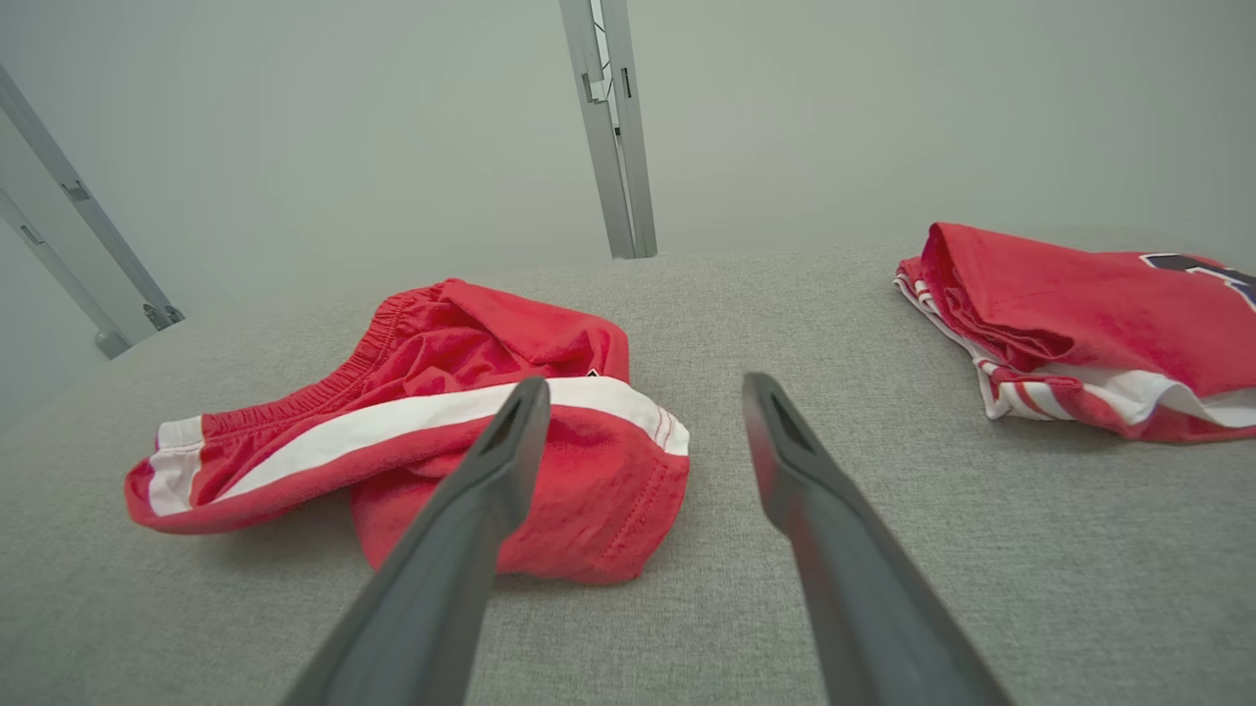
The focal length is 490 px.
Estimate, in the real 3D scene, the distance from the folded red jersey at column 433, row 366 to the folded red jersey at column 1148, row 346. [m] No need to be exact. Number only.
0.38
